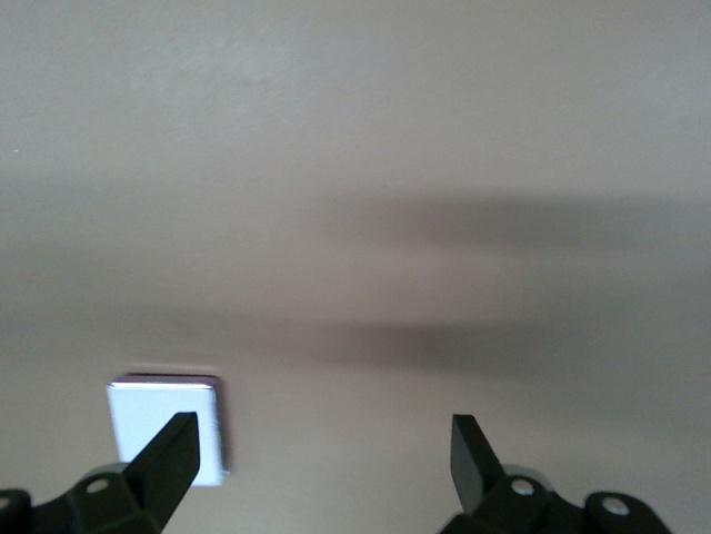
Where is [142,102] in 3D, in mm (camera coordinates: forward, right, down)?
(258, -130, -100)

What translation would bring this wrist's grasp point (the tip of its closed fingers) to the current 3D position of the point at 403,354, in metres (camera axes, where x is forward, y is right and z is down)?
(0.129, 0.042, -0.002)

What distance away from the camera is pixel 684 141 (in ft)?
0.795

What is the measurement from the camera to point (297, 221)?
10.70 inches

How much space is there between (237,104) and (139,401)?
214 millimetres

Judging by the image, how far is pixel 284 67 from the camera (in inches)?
9.71

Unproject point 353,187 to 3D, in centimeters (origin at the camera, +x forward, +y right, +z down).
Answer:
(26.3, -0.3, -5.0)

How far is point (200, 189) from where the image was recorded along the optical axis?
0.887ft

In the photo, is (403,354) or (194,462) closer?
(194,462)

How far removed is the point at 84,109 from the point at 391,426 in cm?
29.0

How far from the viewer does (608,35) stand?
230 mm

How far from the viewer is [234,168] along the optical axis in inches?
10.44

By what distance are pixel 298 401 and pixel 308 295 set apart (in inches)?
3.23

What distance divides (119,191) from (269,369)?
0.154m

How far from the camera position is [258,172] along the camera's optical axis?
26.5cm

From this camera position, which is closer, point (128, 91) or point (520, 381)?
point (128, 91)

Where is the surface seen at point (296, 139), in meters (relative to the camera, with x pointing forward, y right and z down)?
(0.257, -0.037, -0.077)

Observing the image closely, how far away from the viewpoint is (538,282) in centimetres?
27.1

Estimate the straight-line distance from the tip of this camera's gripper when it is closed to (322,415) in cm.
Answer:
15.6

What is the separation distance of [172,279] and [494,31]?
24.9cm

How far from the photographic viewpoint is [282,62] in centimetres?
24.6

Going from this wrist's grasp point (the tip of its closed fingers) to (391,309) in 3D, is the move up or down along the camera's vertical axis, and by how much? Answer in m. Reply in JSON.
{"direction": "up", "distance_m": 0.033}

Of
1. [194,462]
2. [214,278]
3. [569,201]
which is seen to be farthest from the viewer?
[214,278]

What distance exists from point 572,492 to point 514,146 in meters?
0.254

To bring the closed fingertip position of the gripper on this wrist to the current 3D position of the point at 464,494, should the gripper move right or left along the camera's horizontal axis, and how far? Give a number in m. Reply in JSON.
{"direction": "right", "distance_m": 0.043}

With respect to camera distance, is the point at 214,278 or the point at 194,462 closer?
the point at 194,462

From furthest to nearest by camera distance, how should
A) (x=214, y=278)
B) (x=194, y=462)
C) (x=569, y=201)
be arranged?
(x=214, y=278), (x=569, y=201), (x=194, y=462)
